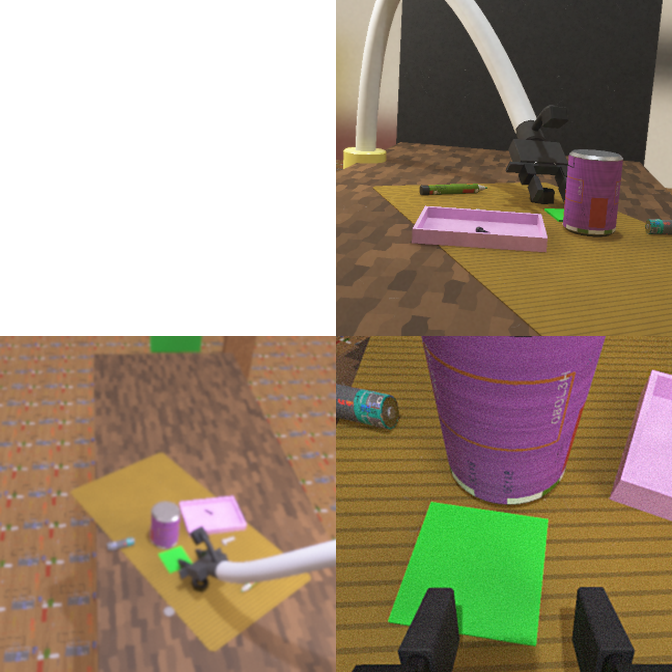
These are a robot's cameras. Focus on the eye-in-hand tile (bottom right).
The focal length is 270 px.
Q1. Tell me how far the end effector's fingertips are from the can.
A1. 3.2 in in a straight line.

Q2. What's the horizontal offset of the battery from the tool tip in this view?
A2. Close to 4.4 in to the left.

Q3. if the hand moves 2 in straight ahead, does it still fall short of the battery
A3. Yes

